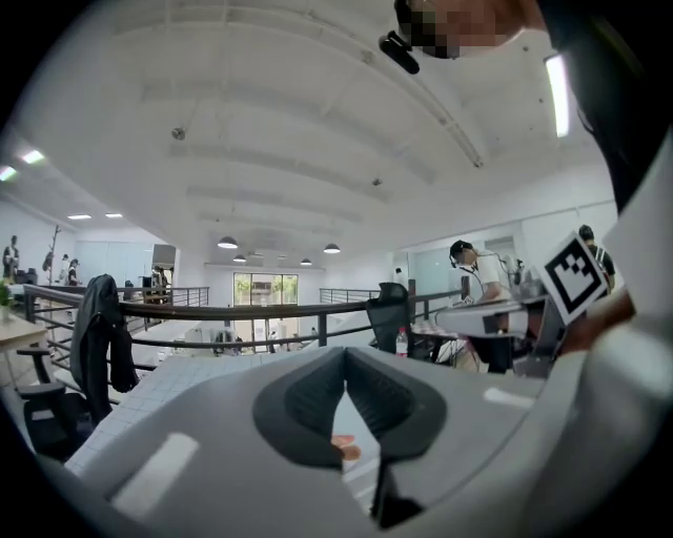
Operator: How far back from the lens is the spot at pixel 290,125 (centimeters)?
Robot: The spot at pixel 290,125 sits about 182.7 centimeters away.
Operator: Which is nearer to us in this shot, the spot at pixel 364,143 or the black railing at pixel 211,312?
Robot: Pretty sure it's the black railing at pixel 211,312.
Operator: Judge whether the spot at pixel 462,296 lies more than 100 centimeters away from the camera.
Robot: Yes.
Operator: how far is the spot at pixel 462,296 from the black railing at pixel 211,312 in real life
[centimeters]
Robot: roughly 345.9 centimeters
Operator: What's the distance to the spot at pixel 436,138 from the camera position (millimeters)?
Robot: Estimated at 1941 millimeters.
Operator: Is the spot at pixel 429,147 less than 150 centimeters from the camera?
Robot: No.
